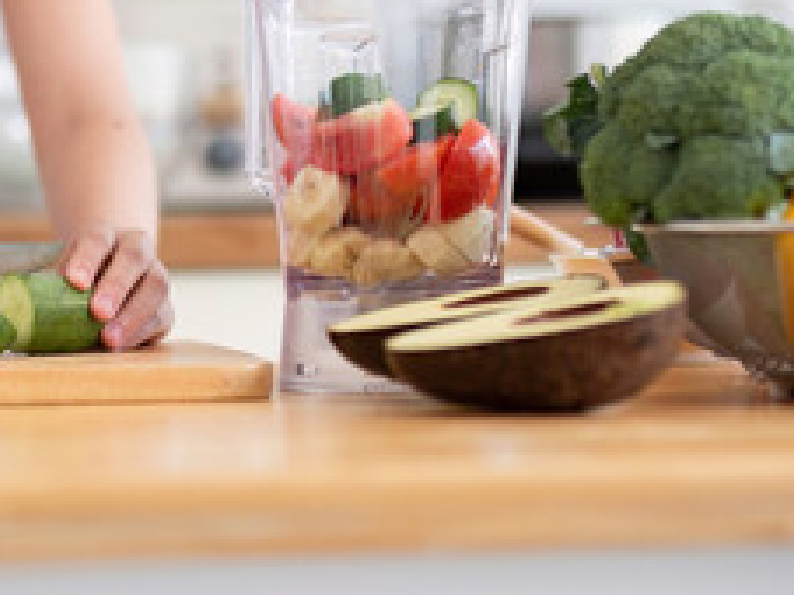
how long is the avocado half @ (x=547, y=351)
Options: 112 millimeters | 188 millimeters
112 millimeters
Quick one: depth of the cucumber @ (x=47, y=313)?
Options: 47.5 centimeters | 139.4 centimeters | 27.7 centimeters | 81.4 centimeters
139.4 centimeters
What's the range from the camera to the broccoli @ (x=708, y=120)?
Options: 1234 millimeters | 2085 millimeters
1234 millimeters
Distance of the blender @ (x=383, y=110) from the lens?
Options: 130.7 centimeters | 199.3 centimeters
130.7 centimeters
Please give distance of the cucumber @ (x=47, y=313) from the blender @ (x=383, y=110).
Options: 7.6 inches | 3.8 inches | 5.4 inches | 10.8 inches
7.6 inches
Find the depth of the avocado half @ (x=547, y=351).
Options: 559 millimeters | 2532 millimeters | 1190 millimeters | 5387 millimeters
1190 millimeters
